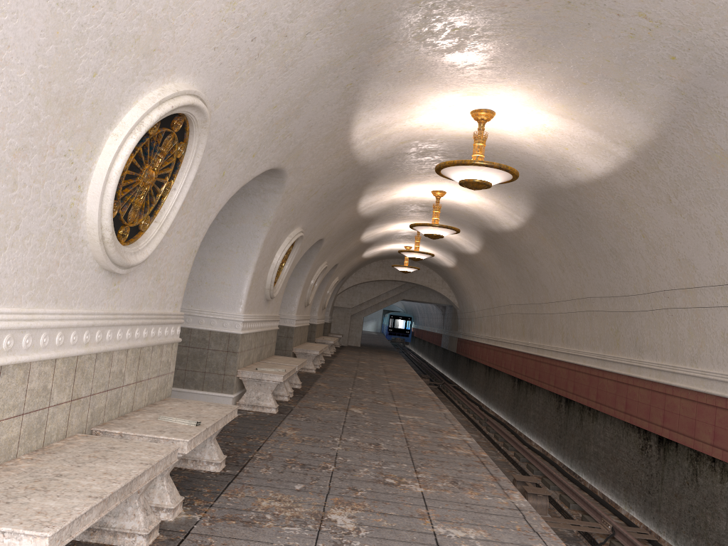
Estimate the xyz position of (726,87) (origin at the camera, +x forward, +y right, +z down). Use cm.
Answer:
(512, 295, -151)

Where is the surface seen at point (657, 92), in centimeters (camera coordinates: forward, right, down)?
(578, 269, -165)

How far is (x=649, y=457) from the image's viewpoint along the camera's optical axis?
8685mm

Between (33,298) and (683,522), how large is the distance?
7.68 m

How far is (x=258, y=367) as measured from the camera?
8758 millimetres

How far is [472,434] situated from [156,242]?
1245cm

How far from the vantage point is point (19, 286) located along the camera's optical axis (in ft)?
9.54

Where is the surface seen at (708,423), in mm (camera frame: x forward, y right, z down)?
(7147, 3904, 1704)

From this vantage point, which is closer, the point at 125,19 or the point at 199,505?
the point at 125,19

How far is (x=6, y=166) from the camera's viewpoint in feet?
8.51

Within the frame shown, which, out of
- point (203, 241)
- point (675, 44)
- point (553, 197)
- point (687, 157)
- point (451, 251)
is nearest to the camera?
point (675, 44)

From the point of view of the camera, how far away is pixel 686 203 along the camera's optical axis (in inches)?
271

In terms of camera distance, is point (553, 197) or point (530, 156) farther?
point (553, 197)

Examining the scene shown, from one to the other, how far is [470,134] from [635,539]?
5398 millimetres

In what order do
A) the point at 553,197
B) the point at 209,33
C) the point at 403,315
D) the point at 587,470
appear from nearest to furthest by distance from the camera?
the point at 209,33 → the point at 553,197 → the point at 587,470 → the point at 403,315

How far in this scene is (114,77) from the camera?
306 cm

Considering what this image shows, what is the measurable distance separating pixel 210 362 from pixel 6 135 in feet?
19.3

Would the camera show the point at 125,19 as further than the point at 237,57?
No

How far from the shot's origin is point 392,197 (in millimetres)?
12708

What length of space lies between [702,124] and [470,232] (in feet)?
33.0

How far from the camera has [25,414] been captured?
310 cm

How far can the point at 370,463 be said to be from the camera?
602 cm

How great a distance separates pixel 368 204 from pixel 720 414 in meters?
7.43
